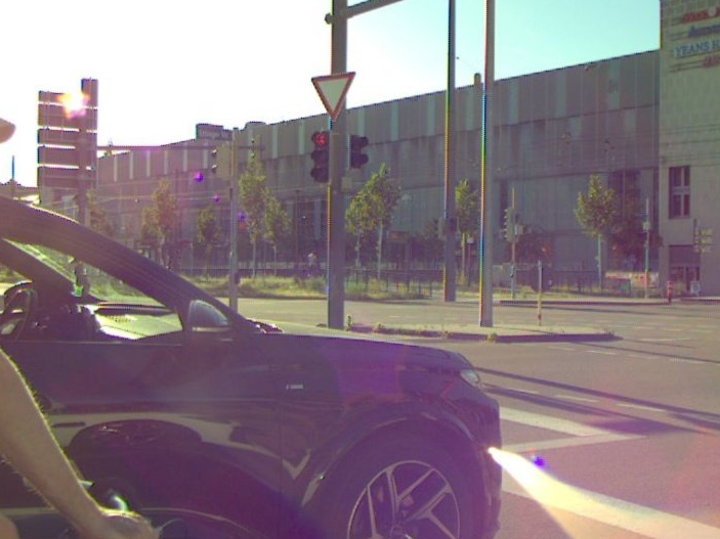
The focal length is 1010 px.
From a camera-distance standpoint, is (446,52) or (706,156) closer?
(446,52)

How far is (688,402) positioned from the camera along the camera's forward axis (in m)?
10.0

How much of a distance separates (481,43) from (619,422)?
1239cm

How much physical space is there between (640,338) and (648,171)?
6198cm

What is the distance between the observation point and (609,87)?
78.9m

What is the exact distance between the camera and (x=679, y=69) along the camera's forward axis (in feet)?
243

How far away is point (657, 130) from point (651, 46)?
606 centimetres

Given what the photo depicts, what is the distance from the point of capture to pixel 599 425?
849 cm

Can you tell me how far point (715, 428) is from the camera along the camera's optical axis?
28.6 feet

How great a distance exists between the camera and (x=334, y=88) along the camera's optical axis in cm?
1620

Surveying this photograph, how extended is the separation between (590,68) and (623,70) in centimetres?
298

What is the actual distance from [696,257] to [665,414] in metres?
67.2

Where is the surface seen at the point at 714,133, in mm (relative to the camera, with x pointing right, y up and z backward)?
(24601, 9171, -72042)

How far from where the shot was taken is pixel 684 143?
242 ft

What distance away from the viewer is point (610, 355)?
14.2 metres

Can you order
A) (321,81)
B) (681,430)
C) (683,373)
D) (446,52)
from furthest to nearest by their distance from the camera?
(446,52)
(321,81)
(683,373)
(681,430)

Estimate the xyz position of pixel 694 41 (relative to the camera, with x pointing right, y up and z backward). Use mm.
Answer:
(23503, 15529, -72796)

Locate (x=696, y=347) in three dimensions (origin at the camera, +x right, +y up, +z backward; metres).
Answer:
(5.23, -1.15, -16.17)

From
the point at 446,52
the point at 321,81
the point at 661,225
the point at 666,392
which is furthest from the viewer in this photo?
the point at 661,225

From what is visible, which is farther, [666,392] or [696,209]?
[696,209]

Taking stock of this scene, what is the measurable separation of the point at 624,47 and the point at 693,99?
7.40m

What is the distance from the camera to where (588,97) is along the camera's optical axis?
80266mm

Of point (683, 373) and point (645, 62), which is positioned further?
point (645, 62)
